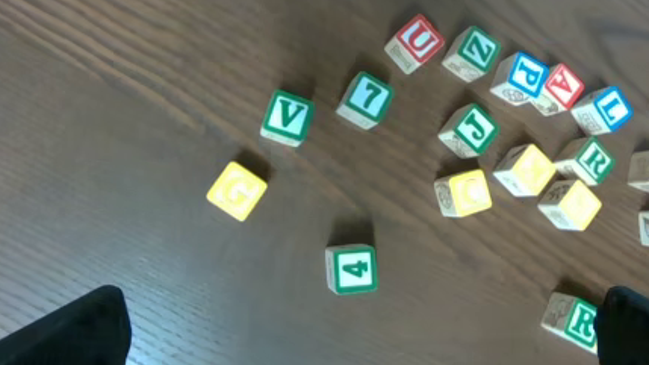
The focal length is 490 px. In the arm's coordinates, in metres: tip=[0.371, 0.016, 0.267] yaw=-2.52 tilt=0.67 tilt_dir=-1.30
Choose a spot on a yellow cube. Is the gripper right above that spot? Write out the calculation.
Yellow cube: pixel (236, 193)
Where the gripper would land: (257, 246)
Offset right in the image ≈ -0.017 m
Offset up in the image ≈ 0.037 m
Image right, in the arm's axes = (cos(yaw), sin(yaw)) = (cos(-2.52), sin(-2.52)) = (-0.813, -0.582)
Image up, in the arm's axes = (-sin(yaw), cos(yaw)) = (0.582, -0.813)
Move = offset right × image right + offset up × image up = -0.017 × (-0.813, -0.582) + 0.037 × (0.582, -0.813) = (0.035, -0.020) m
Target = tip + move = (0.371, 0.016) + (0.035, -0.020) = (0.406, -0.004) m
Length of the move = √(0.035² + (-0.020)²) = 0.040 m
Lined up (within 0.02 m)? 0.040 ≥ 0.02, so no
